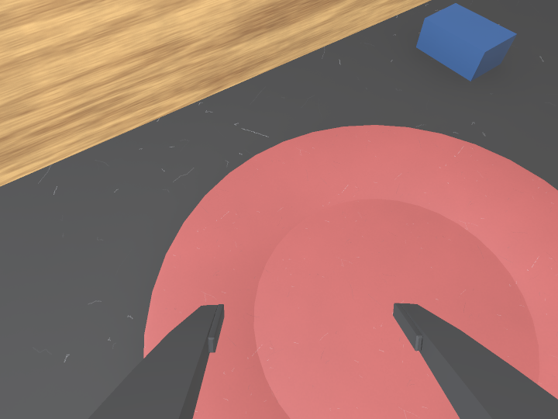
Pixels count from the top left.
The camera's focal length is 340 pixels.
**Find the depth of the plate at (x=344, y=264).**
Approximately 17.8 centimetres.

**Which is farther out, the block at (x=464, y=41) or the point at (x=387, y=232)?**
The block at (x=464, y=41).

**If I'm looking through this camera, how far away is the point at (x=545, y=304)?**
Approximately 15.9 centimetres.

